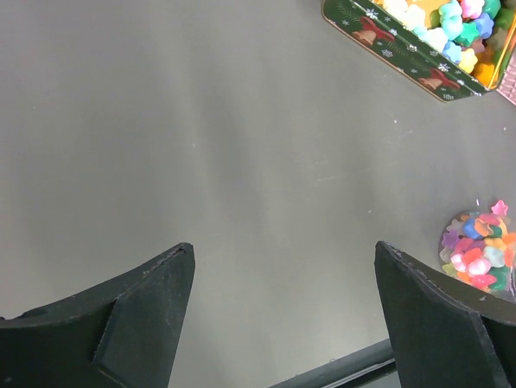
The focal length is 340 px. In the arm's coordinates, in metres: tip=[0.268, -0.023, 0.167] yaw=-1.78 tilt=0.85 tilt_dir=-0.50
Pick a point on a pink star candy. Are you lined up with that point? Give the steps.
Pink star candy: pixel (500, 209)
Going straight down, the gripper lands at: (230, 218)
Offset right in the image ≈ 0.316 m
Offset up in the image ≈ -0.002 m
Image right, in the arm's axes = (cos(yaw), sin(yaw)) = (cos(-1.78), sin(-1.78)) = (-0.208, -0.978)
Image up, in the arm's axes = (-sin(yaw), cos(yaw)) = (0.978, -0.208)
Move = offset right × image right + offset up × image up = 0.316 × (-0.208, -0.978) + (-0.002) × (0.978, -0.208) = (-0.068, -0.309) m
New position = tip + move = (0.268, -0.023) + (-0.068, -0.309) = (0.200, -0.332) m
Distance to move = √((-0.068)² + (-0.309)²) = 0.316 m
Lined up (within 0.02 m)? 0.316 ≥ 0.02, so no
